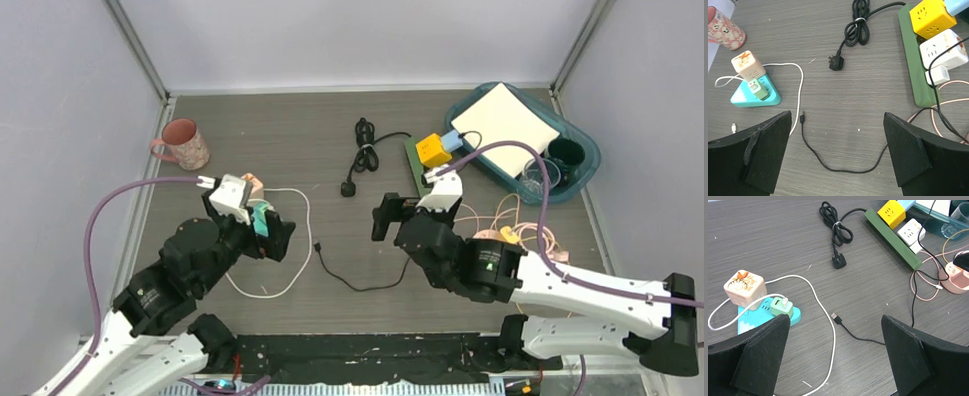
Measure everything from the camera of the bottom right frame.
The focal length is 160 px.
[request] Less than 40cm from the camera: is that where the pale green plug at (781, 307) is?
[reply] yes
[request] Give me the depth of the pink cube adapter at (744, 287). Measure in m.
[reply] 0.305m
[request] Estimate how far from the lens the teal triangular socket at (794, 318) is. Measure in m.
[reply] 0.355m
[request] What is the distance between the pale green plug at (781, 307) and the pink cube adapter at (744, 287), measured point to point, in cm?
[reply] 7.9cm
